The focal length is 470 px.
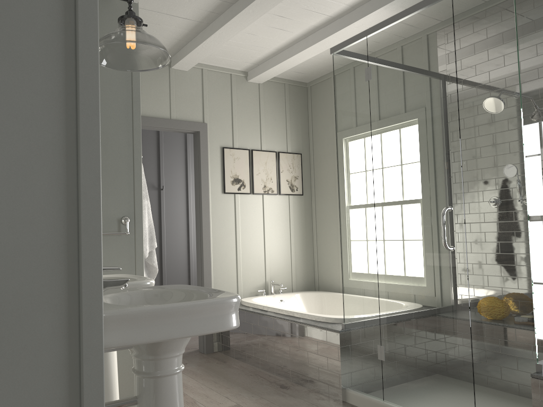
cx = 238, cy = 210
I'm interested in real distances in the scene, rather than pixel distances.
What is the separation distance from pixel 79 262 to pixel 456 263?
196cm

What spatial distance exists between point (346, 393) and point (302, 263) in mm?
2120

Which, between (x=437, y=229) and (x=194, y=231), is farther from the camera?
(x=194, y=231)

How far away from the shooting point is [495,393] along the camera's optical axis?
2231 mm

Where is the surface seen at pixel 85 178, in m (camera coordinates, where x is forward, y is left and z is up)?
(1.17, 0.38, 0.08)

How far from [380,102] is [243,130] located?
2.11 meters

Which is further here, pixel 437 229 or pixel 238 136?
pixel 238 136

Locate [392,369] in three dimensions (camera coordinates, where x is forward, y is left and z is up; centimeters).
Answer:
(275, -90, -93)

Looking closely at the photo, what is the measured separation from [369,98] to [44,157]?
7.40 feet

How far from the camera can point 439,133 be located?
2.49 m

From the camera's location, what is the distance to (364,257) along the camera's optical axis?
2943mm

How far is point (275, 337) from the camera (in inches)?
144

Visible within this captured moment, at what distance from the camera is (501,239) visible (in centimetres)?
221

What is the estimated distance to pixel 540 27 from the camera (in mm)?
2255

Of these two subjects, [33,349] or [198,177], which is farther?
[198,177]

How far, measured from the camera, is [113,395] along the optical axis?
2327 mm

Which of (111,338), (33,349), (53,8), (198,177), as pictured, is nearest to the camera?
(33,349)

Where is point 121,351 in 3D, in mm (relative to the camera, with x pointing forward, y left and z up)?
(2969, 746, -889)

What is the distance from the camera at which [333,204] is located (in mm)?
4904

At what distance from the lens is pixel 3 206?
3.56 ft

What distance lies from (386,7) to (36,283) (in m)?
3.13

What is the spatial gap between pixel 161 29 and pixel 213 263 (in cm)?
213

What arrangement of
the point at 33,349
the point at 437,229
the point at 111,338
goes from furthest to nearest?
the point at 437,229 → the point at 111,338 → the point at 33,349
